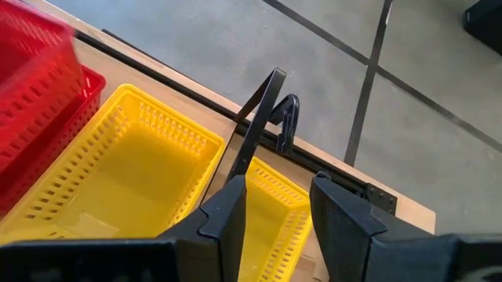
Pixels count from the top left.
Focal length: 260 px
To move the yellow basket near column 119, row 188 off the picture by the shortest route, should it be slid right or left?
left
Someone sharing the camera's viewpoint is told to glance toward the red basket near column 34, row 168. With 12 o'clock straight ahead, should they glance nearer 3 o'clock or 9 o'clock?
9 o'clock
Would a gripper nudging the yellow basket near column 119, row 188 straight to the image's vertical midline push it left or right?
right
